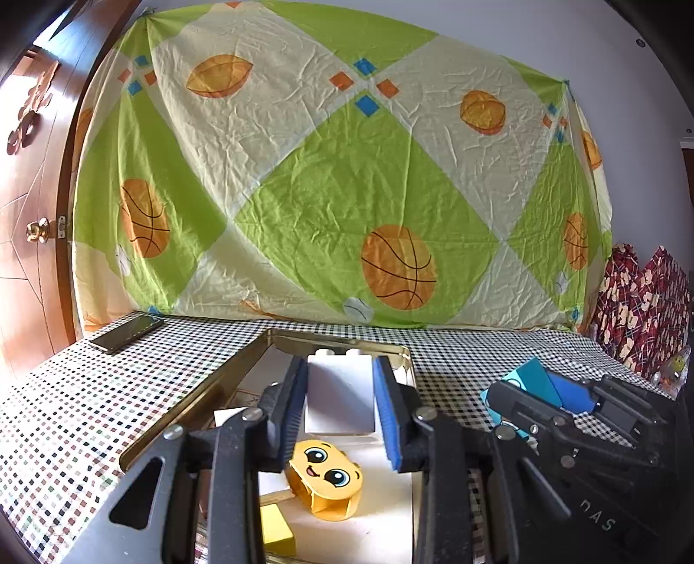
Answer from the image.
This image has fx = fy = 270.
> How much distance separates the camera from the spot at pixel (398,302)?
501 mm
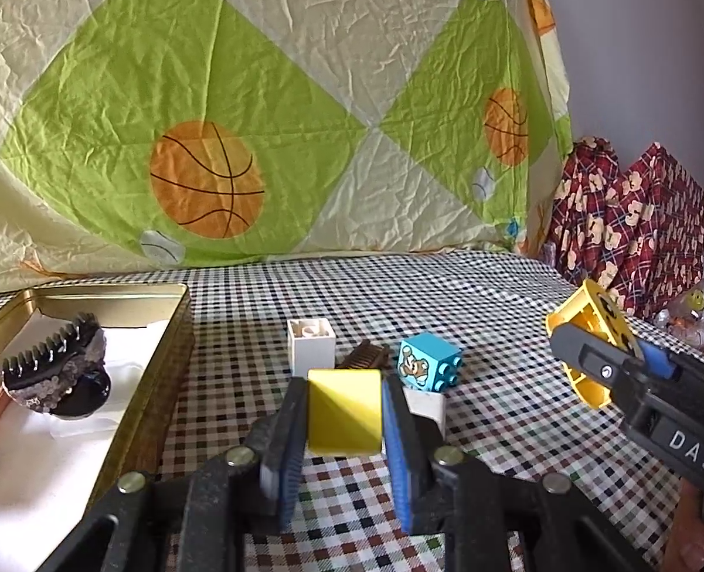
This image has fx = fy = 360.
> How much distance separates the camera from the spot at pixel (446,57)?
510 mm
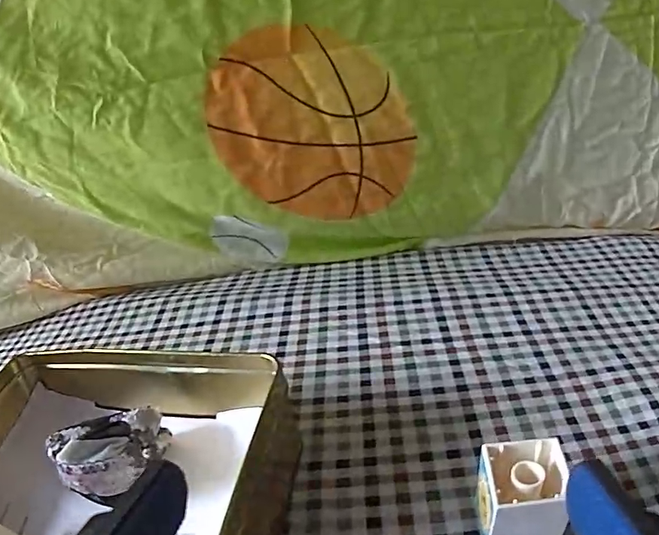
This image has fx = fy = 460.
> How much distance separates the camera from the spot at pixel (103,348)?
342 mm
